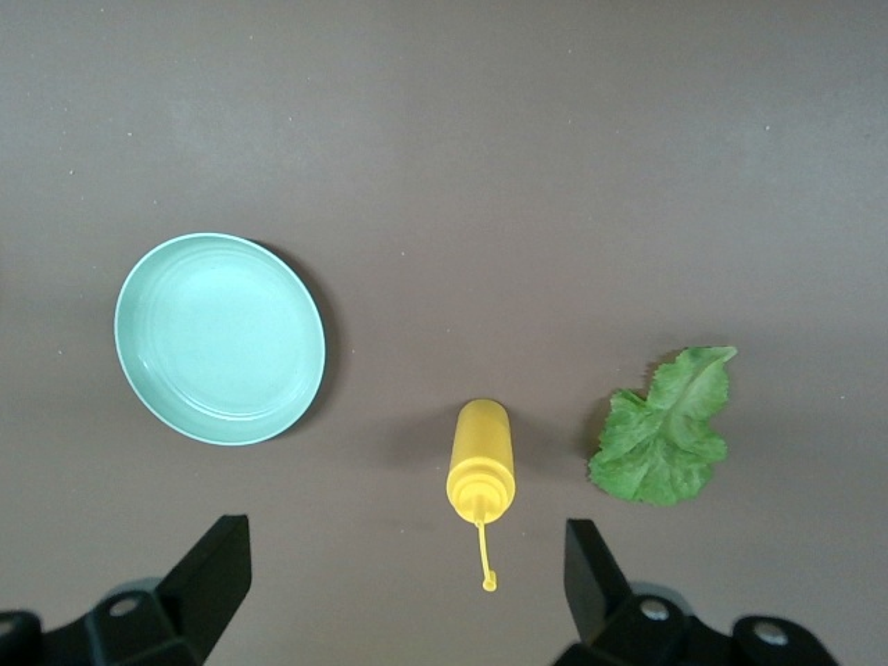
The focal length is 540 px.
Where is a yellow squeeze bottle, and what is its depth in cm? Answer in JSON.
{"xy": [480, 457], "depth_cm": 34.4}
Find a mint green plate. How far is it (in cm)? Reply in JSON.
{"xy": [219, 337], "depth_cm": 50.4}
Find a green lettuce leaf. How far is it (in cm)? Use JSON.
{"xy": [665, 426], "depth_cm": 47.8}
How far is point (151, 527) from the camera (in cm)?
56.4
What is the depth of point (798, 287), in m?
0.454
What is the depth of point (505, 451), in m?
0.387
